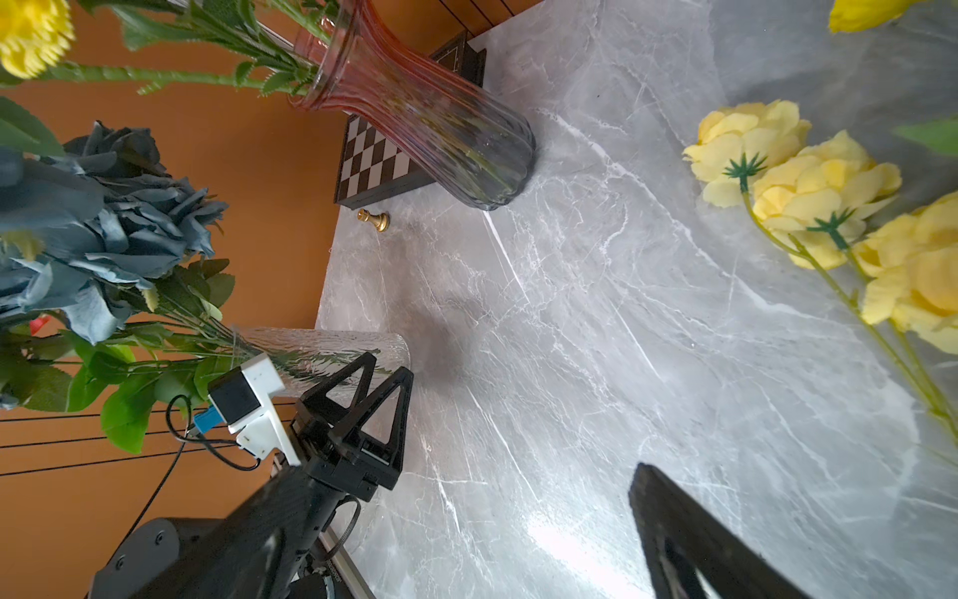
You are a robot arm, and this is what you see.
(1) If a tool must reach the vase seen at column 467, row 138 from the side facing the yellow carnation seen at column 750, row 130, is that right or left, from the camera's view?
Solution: right
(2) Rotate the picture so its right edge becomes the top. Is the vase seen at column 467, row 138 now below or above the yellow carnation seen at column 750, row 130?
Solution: below
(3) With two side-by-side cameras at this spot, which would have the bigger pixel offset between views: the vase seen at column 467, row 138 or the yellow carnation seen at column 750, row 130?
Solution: the yellow carnation
